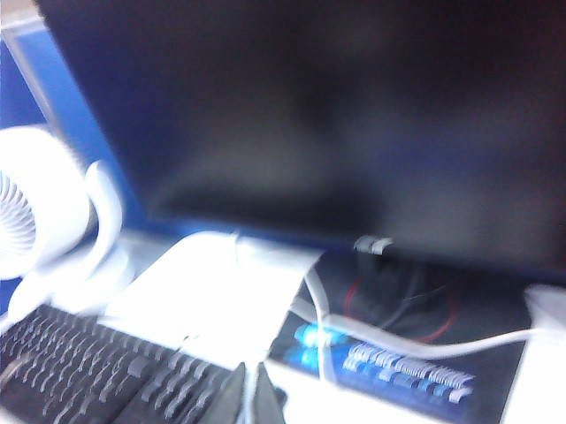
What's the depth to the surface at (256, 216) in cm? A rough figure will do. 44
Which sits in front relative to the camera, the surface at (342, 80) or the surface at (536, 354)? surface at (342, 80)
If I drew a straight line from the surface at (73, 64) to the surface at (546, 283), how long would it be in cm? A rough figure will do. 57
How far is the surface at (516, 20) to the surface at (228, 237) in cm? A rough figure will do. 58
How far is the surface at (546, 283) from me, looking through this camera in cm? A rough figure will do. 48
